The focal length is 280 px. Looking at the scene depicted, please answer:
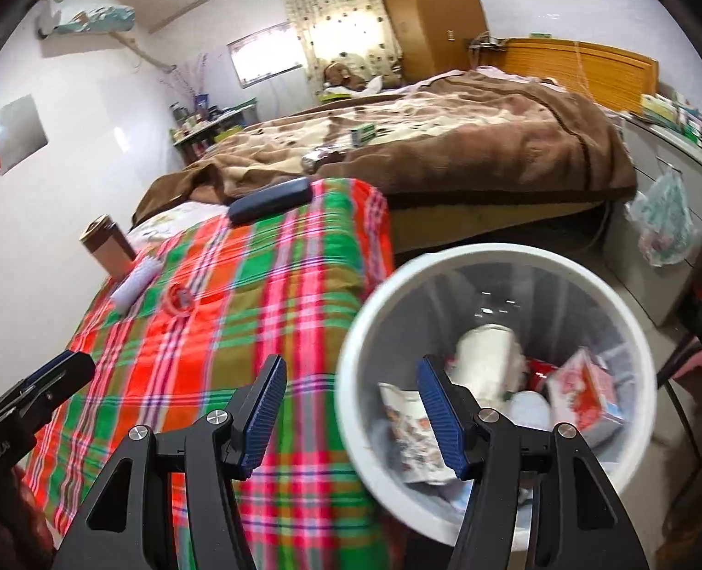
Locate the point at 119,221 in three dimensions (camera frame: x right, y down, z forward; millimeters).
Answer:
(-1410, -398, 1273)

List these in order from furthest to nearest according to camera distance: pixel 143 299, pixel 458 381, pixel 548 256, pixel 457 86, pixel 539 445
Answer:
1. pixel 457 86
2. pixel 143 299
3. pixel 548 256
4. pixel 458 381
5. pixel 539 445

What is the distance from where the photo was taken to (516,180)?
22.66 inches

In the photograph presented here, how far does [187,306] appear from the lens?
0.291 meters

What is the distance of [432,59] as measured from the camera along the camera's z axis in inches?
56.53

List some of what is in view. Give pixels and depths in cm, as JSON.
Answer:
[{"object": "bin", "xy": [356, 345], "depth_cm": 19.4}, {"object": "roll", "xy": [134, 281], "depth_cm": 35.6}, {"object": "wrapper", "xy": [178, 300], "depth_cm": 28.6}, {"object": "white cup", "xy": [489, 359], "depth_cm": 18.2}, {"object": "cloth", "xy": [195, 354], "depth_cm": 23.9}]

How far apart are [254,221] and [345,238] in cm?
17.4

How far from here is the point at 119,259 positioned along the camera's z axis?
437 mm

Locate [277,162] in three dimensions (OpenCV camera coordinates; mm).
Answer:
(-236, -395, 835)

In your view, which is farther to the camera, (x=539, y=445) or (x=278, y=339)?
(x=278, y=339)

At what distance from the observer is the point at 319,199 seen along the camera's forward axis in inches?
15.84

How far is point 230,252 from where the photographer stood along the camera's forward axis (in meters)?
0.363

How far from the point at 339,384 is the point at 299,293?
109 mm

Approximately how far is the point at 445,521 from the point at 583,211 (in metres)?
0.943

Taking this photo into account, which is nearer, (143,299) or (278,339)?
(278,339)

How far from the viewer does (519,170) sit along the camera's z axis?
1.855ft

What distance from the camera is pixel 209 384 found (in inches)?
8.23

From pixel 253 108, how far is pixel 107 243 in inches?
93.48
